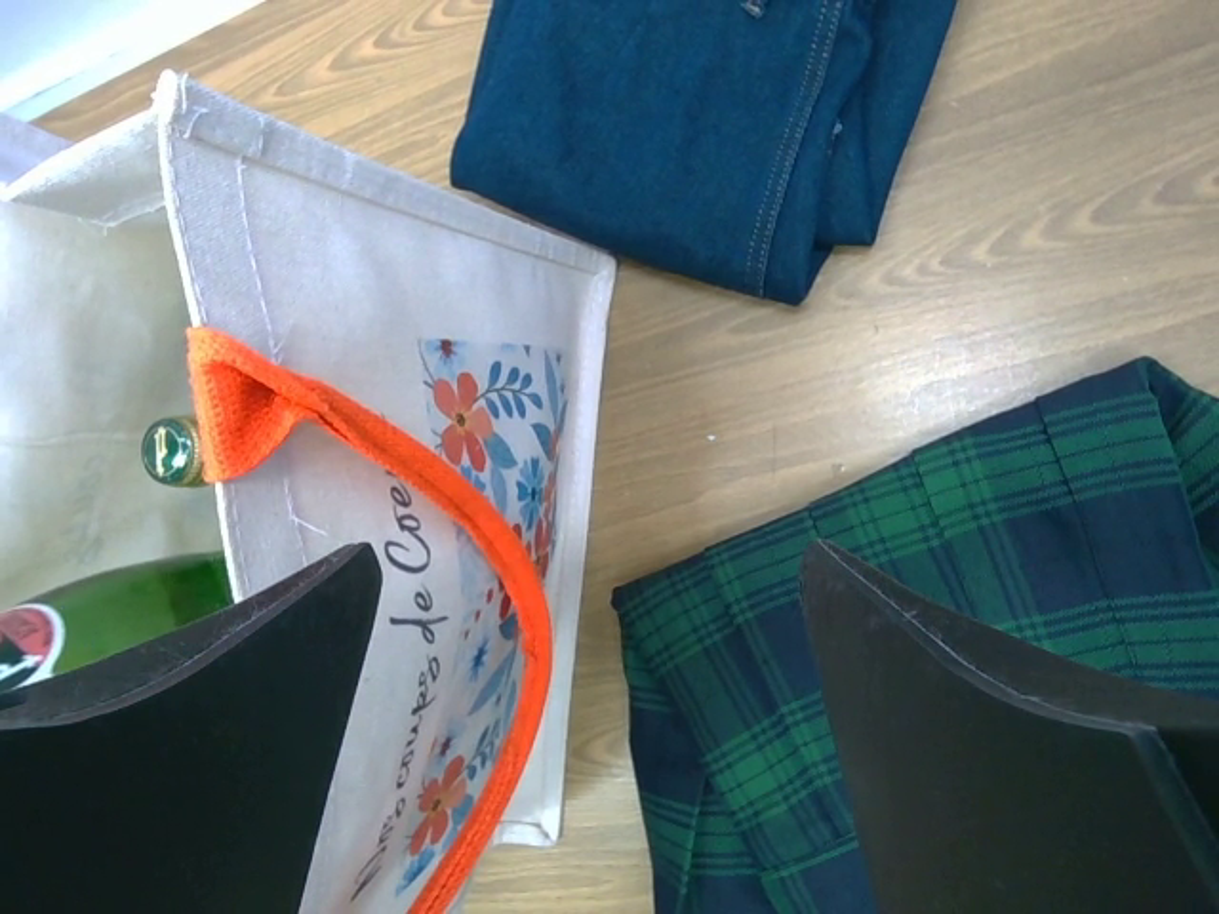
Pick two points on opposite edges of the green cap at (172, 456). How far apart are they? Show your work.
Real size ≈ 2.5 cm
Edges: (172, 417), (172, 484)
Size in pixels = 484 - 417 = 67 px
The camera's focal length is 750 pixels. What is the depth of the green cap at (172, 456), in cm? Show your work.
Depth = focal length * real size / size in pixels = 750 * 2.5 / 67 = 28.0 cm
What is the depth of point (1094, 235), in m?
0.347
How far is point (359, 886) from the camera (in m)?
0.257
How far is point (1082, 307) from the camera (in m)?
0.348
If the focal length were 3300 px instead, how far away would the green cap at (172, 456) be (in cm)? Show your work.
Depth = focal length * real size / size in pixels = 3300 * 2.5 / 67 = 123.1 cm
